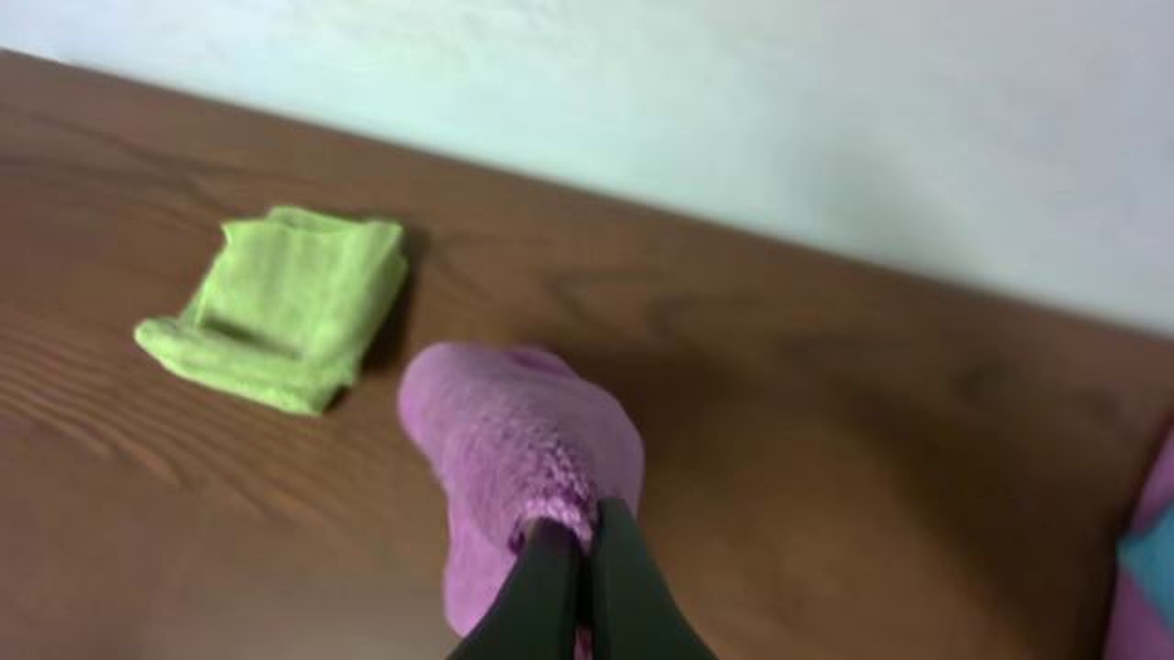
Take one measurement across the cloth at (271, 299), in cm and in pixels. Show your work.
True size ≈ 15.8 cm
Endpoints: (227, 391), (314, 213)
Size in the image = √((314 − 227)² + (391 − 213)²) = 198 px
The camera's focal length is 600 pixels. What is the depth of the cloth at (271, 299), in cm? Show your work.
Distance = focal length × true size / size in the image = 600 × 15.8 / 198 = 47.9 cm
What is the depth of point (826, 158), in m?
0.468
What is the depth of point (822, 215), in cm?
50.8
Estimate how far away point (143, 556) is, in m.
0.412
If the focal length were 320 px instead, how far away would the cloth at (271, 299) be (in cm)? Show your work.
Distance = focal length × true size / size in the image = 320 × 15.8 / 198 = 25.5 cm
